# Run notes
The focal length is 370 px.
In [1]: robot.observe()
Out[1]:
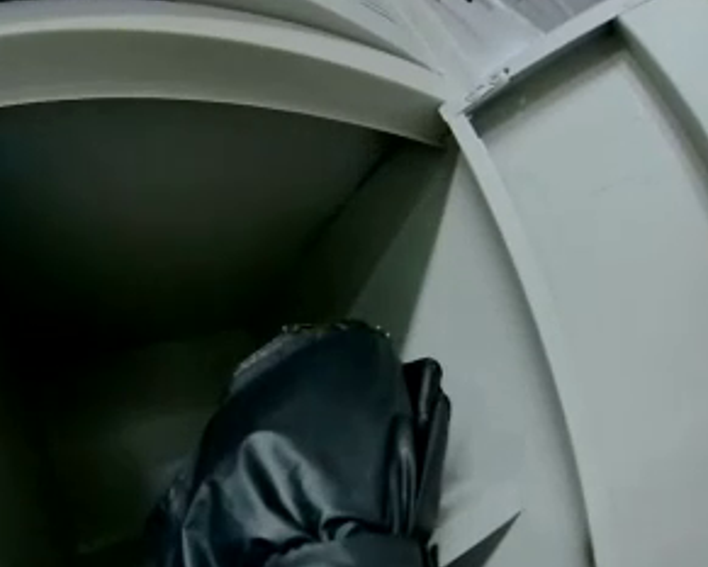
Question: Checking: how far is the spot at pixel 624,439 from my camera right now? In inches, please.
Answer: 5.5 inches

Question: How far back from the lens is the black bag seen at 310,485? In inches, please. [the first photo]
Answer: 3.6 inches

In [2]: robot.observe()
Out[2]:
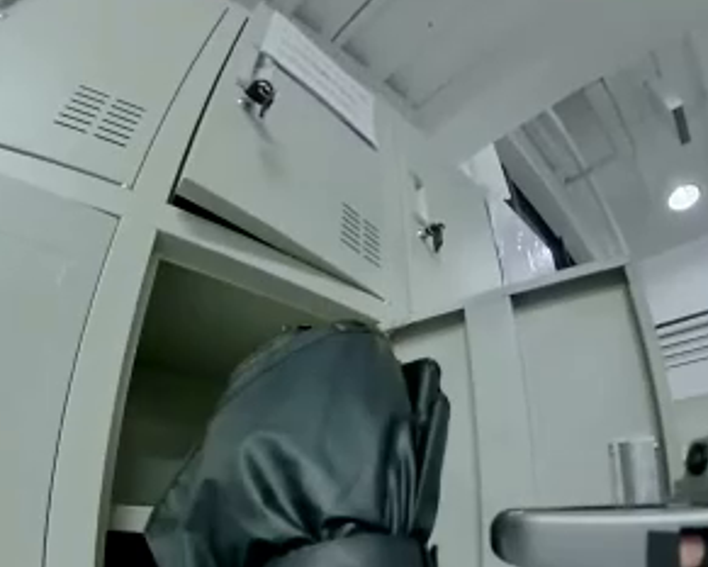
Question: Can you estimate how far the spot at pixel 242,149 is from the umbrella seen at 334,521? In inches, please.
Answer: 13.2 inches

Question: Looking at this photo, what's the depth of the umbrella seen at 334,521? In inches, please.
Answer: 3.6 inches

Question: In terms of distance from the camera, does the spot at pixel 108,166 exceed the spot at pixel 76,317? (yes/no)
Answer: yes

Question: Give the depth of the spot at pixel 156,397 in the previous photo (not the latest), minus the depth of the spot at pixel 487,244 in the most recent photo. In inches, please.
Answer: -14.7 inches

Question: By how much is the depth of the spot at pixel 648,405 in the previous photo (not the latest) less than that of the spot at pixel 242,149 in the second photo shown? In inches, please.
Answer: 8.2 inches

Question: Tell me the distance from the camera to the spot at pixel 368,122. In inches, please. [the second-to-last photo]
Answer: 7.9 inches

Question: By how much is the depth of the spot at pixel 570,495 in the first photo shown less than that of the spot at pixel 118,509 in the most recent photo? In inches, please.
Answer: 1.5 inches

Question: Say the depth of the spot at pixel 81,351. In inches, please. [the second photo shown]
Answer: 7.7 inches

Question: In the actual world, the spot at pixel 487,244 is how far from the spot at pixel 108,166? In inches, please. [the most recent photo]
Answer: 26.0 inches

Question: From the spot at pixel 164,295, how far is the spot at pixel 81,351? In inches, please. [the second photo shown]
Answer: 6.2 inches

